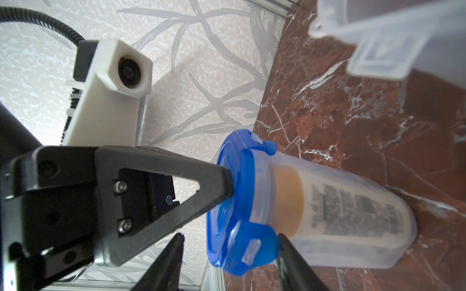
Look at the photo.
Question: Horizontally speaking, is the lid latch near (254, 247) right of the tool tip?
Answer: Yes

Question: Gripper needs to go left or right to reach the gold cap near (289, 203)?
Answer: Right

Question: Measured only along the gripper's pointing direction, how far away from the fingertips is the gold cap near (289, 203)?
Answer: 0.8 cm

